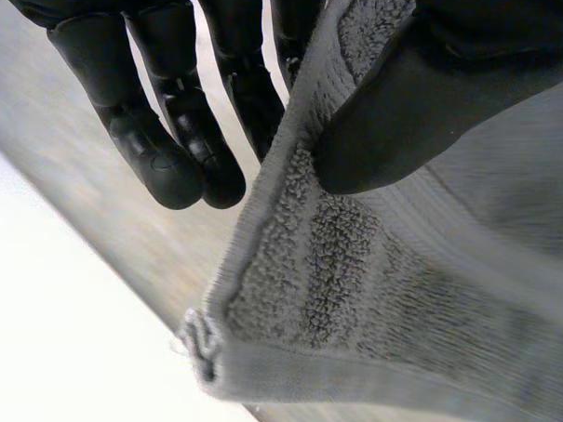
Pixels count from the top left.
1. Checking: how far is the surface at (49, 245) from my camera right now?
67.3 centimeters
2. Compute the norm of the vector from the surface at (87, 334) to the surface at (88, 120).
40.3 centimeters
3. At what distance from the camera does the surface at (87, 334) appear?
62.3 centimeters
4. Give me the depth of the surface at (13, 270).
66.6 centimeters
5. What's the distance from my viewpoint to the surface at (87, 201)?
69.1 centimeters
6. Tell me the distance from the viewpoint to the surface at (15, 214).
69.8 centimeters
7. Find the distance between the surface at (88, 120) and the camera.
71.4 centimeters
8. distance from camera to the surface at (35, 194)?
72.1 centimeters
